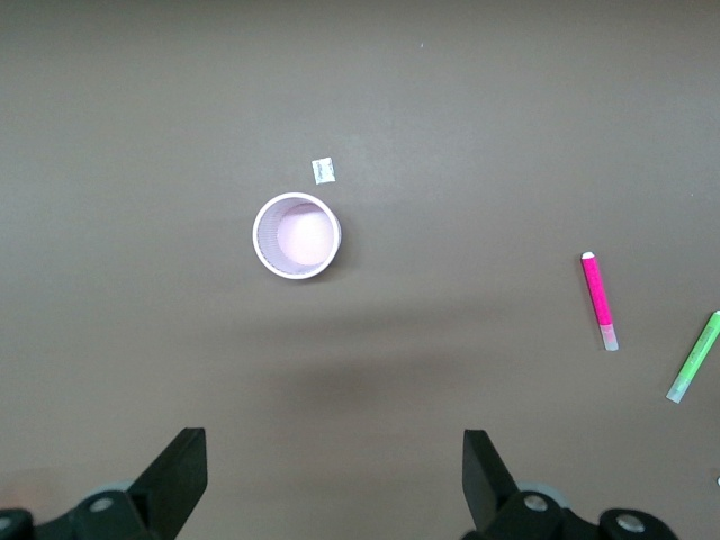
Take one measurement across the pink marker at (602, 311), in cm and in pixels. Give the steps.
Actual span ≈ 13.7 cm
Edges: (587, 252), (613, 350)
Apparent span = √((613 - 587)² + (350 - 252)²) = 101 px
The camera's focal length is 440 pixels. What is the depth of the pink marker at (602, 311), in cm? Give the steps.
Depth = focal length · actual span / apparent span = 440 · 13.7 / 101 = 59.7 cm
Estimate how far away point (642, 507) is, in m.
0.599
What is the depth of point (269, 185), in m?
0.537
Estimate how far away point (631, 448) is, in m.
0.587
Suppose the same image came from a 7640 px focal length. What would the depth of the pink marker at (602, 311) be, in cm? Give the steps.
Depth = focal length · actual span / apparent span = 7640 · 13.7 / 101 = 1036.3 cm
